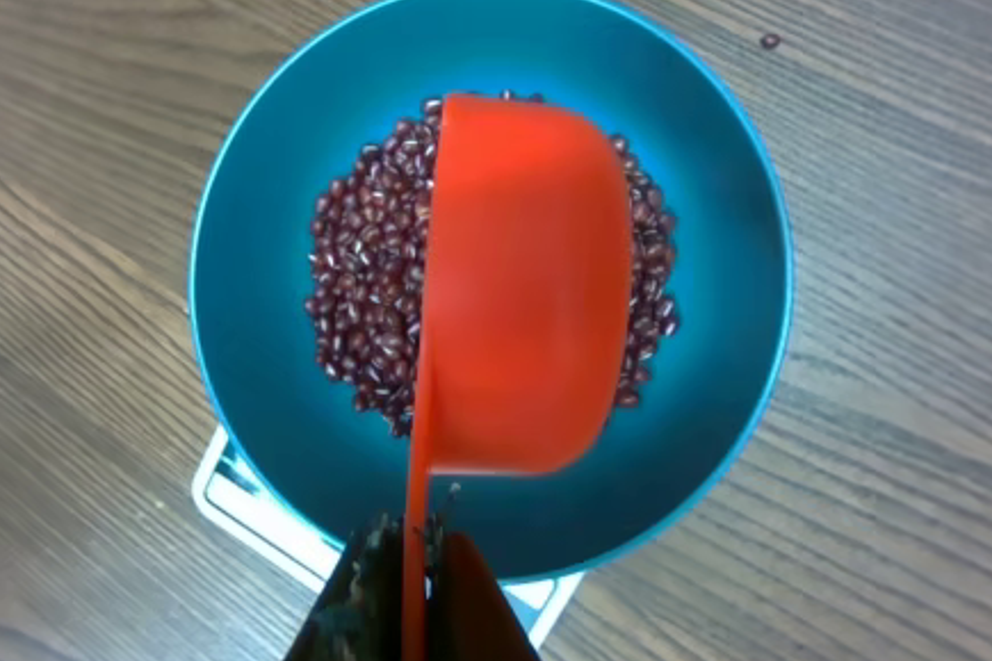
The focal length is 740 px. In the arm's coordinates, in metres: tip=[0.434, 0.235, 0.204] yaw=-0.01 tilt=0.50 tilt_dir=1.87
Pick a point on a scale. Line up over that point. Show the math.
Scale: at (238, 502)
Spot straight below the gripper: (519, 407)
Gap right in the image ≈ -0.115 m
Gap up in the image ≈ -0.040 m
Image right, in the arm's axes = (cos(yaw), sin(yaw)) = (cos(-0.01), sin(-0.01)) = (1.000, -0.010)
Image up, in the arm's axes = (-sin(yaw), cos(yaw)) = (0.010, 1.000)
Move = gap right * image right + gap up * image up = -0.115 * (1.000, -0.010) + (-0.040) * (0.010, 1.000) = (-0.115, -0.039) m
Goal = tip + move = (0.434, 0.235) + (-0.115, -0.039) = (0.319, 0.196) m
Distance to move = sqrt((-0.115)^2 + (-0.039)^2) = 0.121 m
Lined up to begin with (within 0.02 m)? 0.121 >= 0.02, so no
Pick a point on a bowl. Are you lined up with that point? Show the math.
Bowl: at (470, 35)
Spot straight below the gripper: (519, 407)
Gap right in the image ≈ -0.010 m
Gap up in the image ≈ 0.121 m
Image right, in the arm's axes = (cos(yaw), sin(yaw)) = (cos(-0.01), sin(-0.01)) = (1.000, -0.010)
Image up, in the arm's axes = (-sin(yaw), cos(yaw)) = (0.010, 1.000)
Move = gap right * image right + gap up * image up = -0.010 * (1.000, -0.010) + 0.121 * (0.010, 1.000) = (-0.009, 0.121) m
Goal = tip + move = (0.434, 0.235) + (-0.009, 0.121) = (0.425, 0.356) m
Distance to move = sqrt((-0.009)^2 + 0.121^2) = 0.121 m
Lined up (within 0.02 m)? 0.121 >= 0.02, so no
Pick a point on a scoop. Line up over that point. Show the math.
Scoop: at (525, 288)
Spot straight below the gripper: (519, 407)
Gap right in the image ≈ 0.012 m
Gap up in the image ≈ 0.036 m
Image right, in the arm's axes = (cos(yaw), sin(yaw)) = (cos(-0.01), sin(-0.01)) = (1.000, -0.010)
Image up, in the arm's axes = (-sin(yaw), cos(yaw)) = (0.010, 1.000)
Move = gap right * image right + gap up * image up = 0.012 * (1.000, -0.010) + 0.036 * (0.010, 1.000) = (0.012, 0.036) m
Goal = tip + move = (0.434, 0.235) + (0.012, 0.036) = (0.446, 0.271) m
Distance to move = sqrt(0.012^2 + 0.036^2) = 0.038 m
Lined up to begin with (within 0.02 m)? 0.038 >= 0.02, so no
